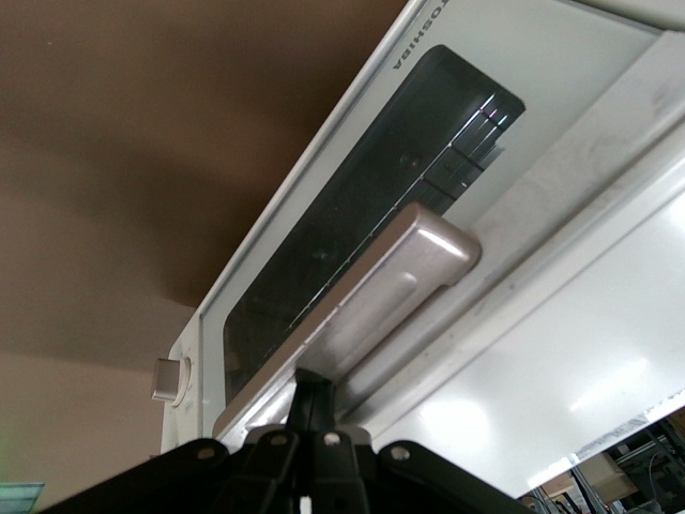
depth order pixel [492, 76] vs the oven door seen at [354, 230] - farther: the oven door seen at [354, 230]
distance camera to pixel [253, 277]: 280 millimetres
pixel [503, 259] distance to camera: 122 millimetres
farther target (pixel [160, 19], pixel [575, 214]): pixel [160, 19]
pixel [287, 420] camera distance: 123 millimetres
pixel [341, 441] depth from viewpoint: 105 millimetres
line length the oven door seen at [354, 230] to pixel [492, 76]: 110 millimetres
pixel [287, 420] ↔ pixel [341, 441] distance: 25 millimetres
